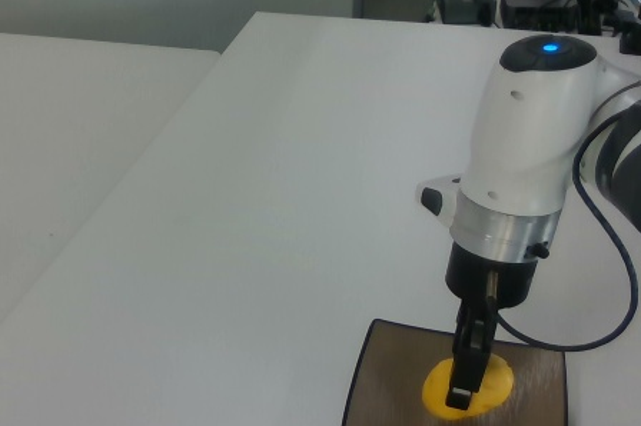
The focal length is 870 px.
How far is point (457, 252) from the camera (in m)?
0.79
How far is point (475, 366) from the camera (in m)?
0.79
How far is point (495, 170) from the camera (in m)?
0.72
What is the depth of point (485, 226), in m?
0.74
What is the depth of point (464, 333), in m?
0.81
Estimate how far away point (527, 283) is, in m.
0.78
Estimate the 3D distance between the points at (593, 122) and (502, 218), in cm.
10.5
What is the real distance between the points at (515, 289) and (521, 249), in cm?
4.9
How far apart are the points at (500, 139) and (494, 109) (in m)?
0.02
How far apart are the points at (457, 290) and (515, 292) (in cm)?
5.0
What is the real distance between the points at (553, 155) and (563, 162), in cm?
1.4
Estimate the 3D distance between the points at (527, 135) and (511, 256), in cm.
11.3
